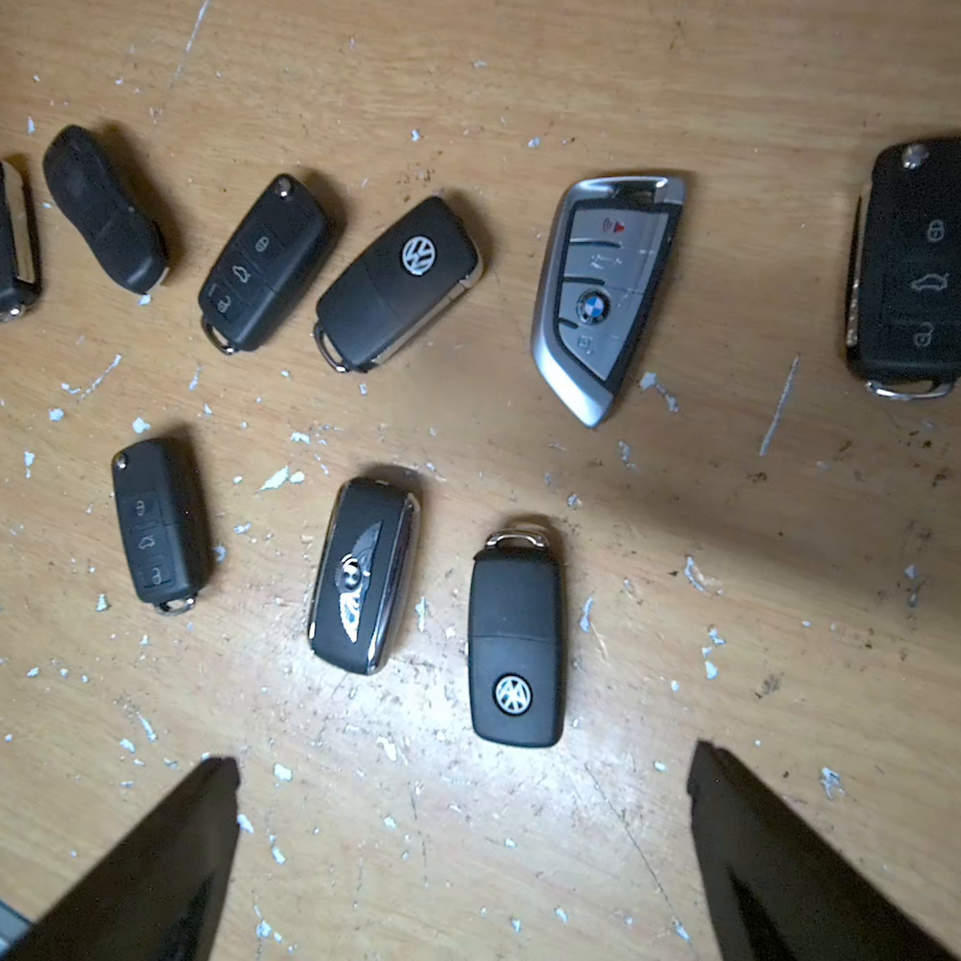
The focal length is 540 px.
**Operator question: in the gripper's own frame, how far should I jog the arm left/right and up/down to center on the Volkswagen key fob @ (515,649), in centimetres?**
2.0cm right, 4.2cm down

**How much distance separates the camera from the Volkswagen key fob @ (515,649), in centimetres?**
18.1cm

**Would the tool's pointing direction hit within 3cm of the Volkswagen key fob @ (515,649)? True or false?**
False

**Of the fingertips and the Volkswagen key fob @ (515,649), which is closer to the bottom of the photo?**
The fingertips

